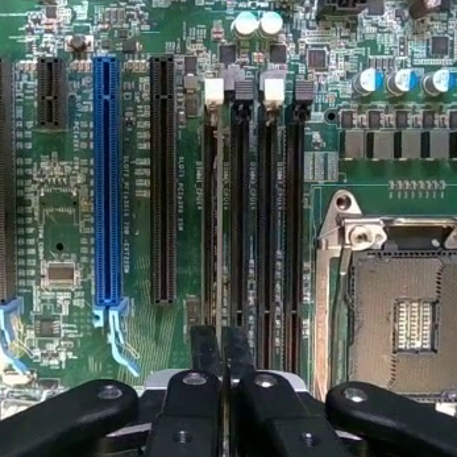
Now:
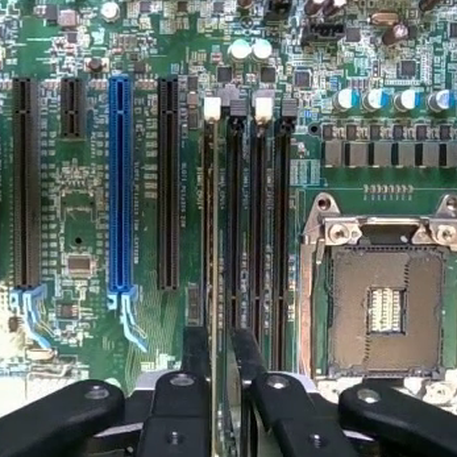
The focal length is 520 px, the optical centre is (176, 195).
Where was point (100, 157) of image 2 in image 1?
[84, 150]
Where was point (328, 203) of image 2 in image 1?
[348, 202]
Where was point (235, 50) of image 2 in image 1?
[239, 25]
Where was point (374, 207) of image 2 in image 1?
[401, 206]
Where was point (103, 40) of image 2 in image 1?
[87, 14]
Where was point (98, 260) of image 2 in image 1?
[82, 269]
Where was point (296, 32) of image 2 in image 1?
[311, 4]
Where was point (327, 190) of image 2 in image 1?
[346, 186]
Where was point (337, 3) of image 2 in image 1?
out of view
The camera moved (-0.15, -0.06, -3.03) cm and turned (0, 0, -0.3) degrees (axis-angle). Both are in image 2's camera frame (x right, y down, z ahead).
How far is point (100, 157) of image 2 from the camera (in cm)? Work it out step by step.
Match in image 1: (84, 150)
Lens distortion: small
Corrected for the turn = (84, 150) rotated by (0, 0, 0.3) degrees = (84, 150)
Parallax in x = 84 − 100 = -16 px
Pixels from centre = 84 − 176 = -92 px
Depth = (focal length × move right − pixels from centre × move ahead) ÷ parallax = (520 × (-0.15) − (-92) × (-3.03)) ÷ (-16) = (-78 − 278.76) ÷ (-16) = -356.76 ÷ (-16) = 22.3 cm
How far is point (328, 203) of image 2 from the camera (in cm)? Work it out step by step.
Match in image 1: (348, 202)
Lens distortion: small
Corrected for the turn = (348, 202) rotated by (0, 0, 0.3) degrees = (348, 203)
Parallax in x = 348 − 328 = 20 px
Pixels from centre = 348 − 176 = 172 px
Depth = (focal length × move right − pixels from centre × move ahead) ÷ parallax = (520 × (-0.15) − 172 × (-3.03)) ÷ 20 = (-78 − (-521.16)) ÷ 20 = 443.16 ÷ 20 = 22.2 cm
